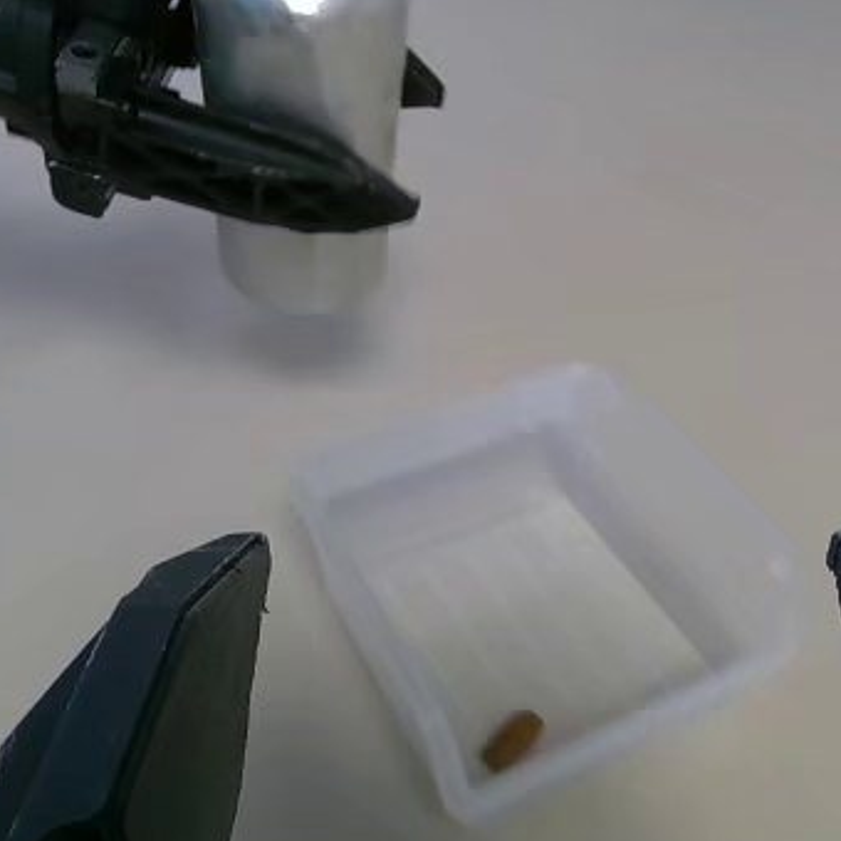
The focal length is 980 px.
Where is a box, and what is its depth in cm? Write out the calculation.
Location: (550, 589)
Edge pixels: (363, 659), (726, 477)
Apparent size = √((726 - 363)² + (659 - 477)²) = 406 px
Real size ≈ 12.4 cm
Distance = focal length × real size / apparent size = 980 × 12.4 / 406 = 29.9 cm
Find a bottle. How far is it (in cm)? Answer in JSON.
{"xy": [305, 53], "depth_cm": 23.4}
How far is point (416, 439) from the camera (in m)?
0.313
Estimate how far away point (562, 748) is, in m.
0.247
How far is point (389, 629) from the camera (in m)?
0.272
